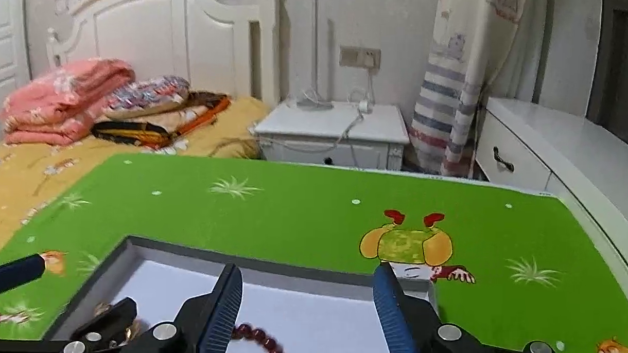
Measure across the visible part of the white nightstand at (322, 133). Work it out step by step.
Physical size ≈ 52.0 cm
Edges: (255, 130), (408, 138)
Size in pixels = √((408 − 255)² + (138 − 130)²) = 153 px
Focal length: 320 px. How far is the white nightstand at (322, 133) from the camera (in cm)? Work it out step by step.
Depth = focal length × physical size / size in pixels = 320 × 52.0 / 153 = 108.8 cm
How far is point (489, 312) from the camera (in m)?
0.239
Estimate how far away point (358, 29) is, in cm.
119.0
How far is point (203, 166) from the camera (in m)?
0.482
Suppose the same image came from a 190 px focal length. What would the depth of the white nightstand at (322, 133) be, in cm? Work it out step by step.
Depth = focal length × physical size / size in pixels = 190 × 52.0 / 153 = 64.6 cm
